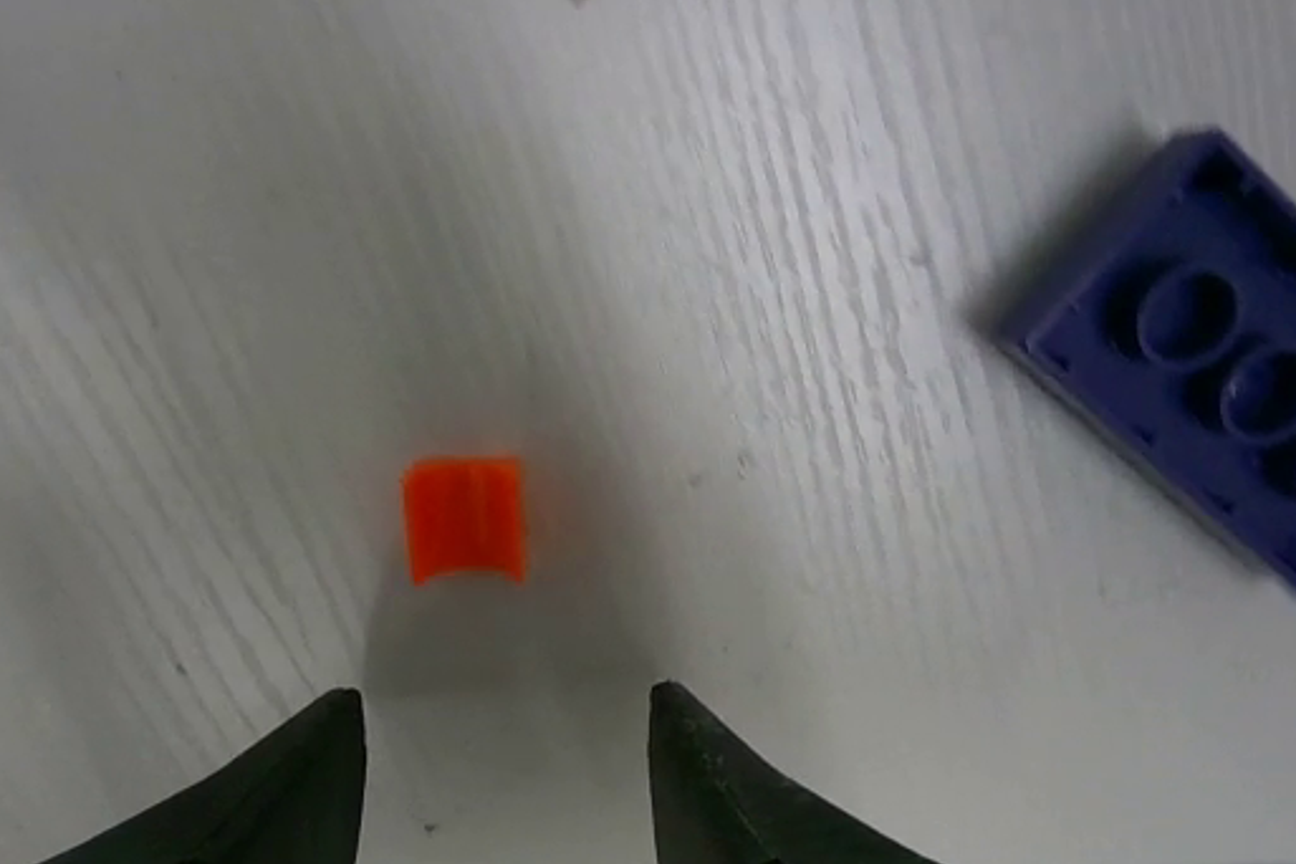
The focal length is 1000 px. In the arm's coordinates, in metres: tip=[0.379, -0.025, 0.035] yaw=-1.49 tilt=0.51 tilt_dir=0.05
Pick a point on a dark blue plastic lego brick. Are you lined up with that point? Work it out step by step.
Dark blue plastic lego brick: pixel (1183, 324)
Where the gripper would land: (507, 681)
Error right in the image ≈ 0.089 m
Error up in the image ≈ 0.056 m
Image right, in the arm's axes = (cos(yaw), sin(yaw)) = (cos(-1.49), sin(-1.49)) = (0.081, -0.997)
Image up, in the arm's axes = (-sin(yaw), cos(yaw)) = (0.997, 0.081)
Move = error right × image right + error up × image up = 0.089 × (0.081, -0.997) + 0.056 × (0.997, 0.081) = (0.063, -0.084) m
Target = tip + move = (0.379, -0.025) + (0.063, -0.084) = (0.442, -0.109) m
Length of the move = √(0.063² + (-0.084)²) = 0.105 m
Lined up (within 0.02 m)? 0.105 ≥ 0.02, so no
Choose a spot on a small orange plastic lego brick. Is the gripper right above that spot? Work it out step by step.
Small orange plastic lego brick: pixel (466, 501)
Where the gripper would land: (507, 681)
Error right in the image ≈ -0.004 m
Error up in the image ≈ 0.031 m
Image right, in the arm's axes = (cos(yaw), sin(yaw)) = (cos(-1.49), sin(-1.49)) = (0.081, -0.997)
Image up, in the arm's axes = (-sin(yaw), cos(yaw)) = (0.997, 0.081)
Move = error right × image right + error up × image up = -0.004 × (0.081, -0.997) + 0.031 × (0.997, 0.081) = (0.031, 0.006) m
Target = tip + move = (0.379, -0.025) + (0.031, 0.006) = (0.410, -0.019) m
Length of the move = √(0.031² + 0.006²) = 0.032 m
Lined up (within 0.02 m)? 0.032 ≥ 0.02, so no
